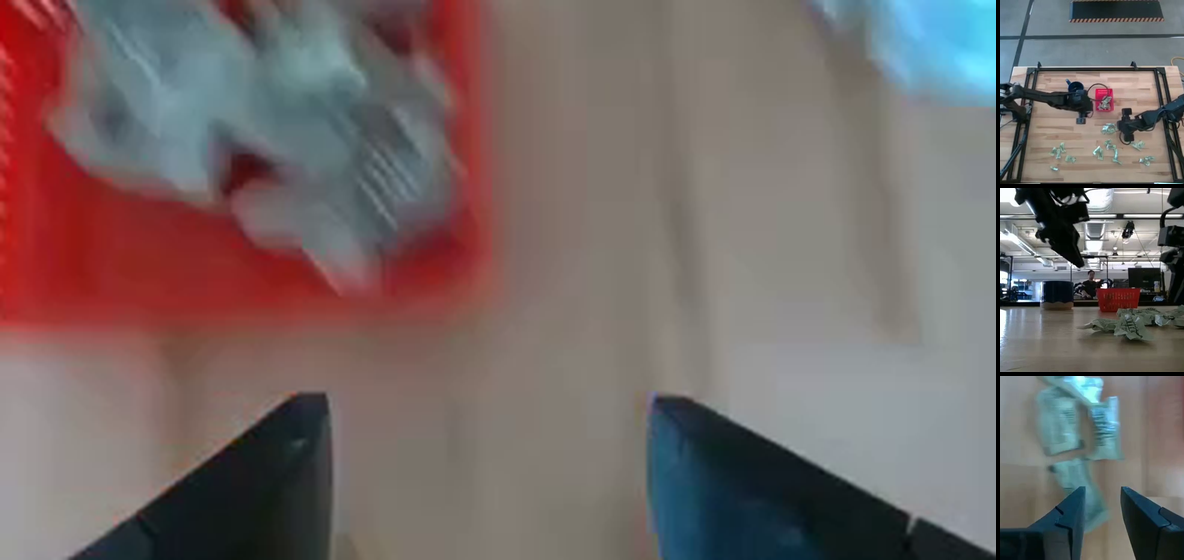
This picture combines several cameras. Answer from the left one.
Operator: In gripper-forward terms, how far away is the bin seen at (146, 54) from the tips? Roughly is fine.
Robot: Roughly 14 cm ahead of the tips.
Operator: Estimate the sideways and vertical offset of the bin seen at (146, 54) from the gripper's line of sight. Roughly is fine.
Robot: Move the gripper 7 cm to the left and 3 cm up.
